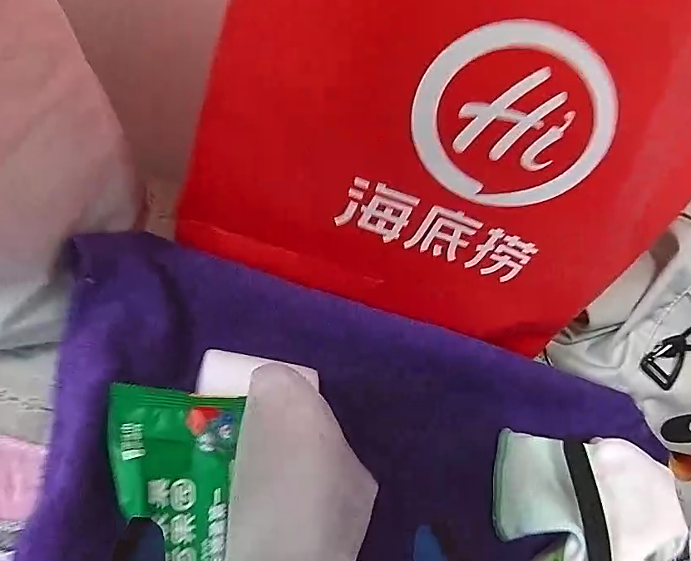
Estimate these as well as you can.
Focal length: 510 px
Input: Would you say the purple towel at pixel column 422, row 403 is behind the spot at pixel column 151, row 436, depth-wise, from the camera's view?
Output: Yes
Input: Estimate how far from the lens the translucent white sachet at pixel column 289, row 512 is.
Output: 17.0 cm
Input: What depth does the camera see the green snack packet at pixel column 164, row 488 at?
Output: 15.3 cm
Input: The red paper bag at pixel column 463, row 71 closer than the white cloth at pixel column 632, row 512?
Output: Yes
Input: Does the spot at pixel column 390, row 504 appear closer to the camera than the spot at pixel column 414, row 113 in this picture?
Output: No
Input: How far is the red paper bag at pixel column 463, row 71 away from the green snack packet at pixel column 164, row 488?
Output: 18.0 cm
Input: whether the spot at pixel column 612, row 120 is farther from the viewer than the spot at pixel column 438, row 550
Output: Yes
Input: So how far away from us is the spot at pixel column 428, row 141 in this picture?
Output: 19.5 cm
